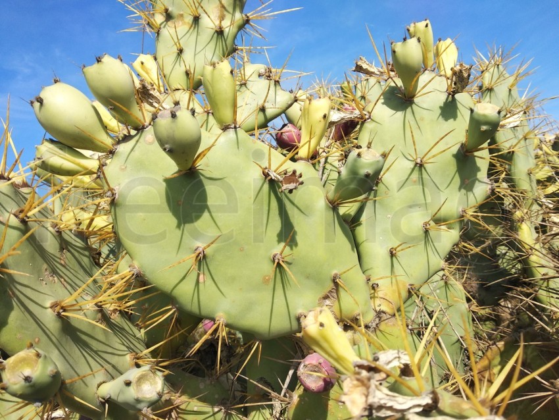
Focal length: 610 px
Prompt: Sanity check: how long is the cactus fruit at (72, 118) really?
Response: 2.4 inches

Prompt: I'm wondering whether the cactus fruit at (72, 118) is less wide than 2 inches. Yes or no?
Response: yes

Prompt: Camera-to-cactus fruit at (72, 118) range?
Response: 16.5 inches

